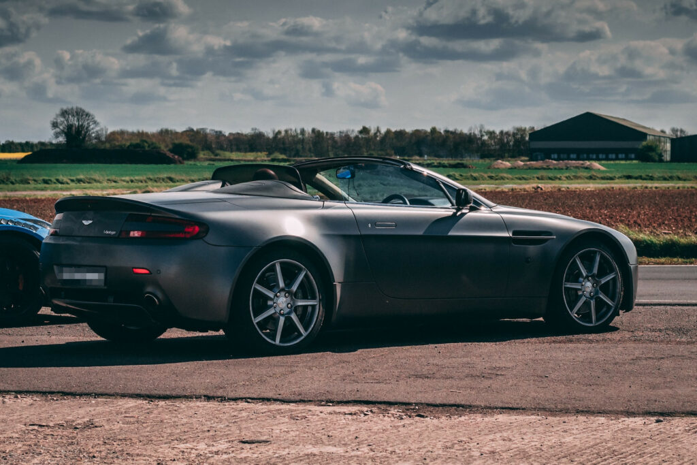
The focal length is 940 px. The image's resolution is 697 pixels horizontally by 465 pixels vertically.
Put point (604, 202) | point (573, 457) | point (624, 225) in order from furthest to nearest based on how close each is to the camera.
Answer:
1. point (604, 202)
2. point (624, 225)
3. point (573, 457)

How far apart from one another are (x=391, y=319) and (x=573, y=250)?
1.76 meters

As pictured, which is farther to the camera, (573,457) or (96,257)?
(96,257)

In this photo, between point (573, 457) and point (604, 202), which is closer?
point (573, 457)

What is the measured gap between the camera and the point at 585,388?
5.63m

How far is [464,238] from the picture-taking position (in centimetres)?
737

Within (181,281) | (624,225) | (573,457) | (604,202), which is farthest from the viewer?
(604,202)

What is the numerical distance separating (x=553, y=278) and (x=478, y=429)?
329cm

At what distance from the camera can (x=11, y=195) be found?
2267 inches

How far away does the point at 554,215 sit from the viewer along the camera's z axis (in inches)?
311

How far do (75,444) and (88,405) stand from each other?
849 millimetres

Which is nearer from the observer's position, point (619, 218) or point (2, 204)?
point (619, 218)

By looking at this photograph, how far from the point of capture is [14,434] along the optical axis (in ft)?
15.0

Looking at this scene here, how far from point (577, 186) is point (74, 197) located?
67.1 meters

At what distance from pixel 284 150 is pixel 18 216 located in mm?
61941

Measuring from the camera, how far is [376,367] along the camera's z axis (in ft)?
20.6

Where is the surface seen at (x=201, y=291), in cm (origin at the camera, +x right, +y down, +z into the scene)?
(-98, 40, 629)

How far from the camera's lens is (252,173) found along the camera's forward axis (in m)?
7.46

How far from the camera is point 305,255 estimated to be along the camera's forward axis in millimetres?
6754

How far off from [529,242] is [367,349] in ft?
5.42

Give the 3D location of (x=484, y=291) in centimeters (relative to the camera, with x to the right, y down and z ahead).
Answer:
(108, 46, 744)

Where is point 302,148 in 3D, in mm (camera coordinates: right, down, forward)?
(-3306, -6073, 67688)

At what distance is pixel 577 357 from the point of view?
6.70 m
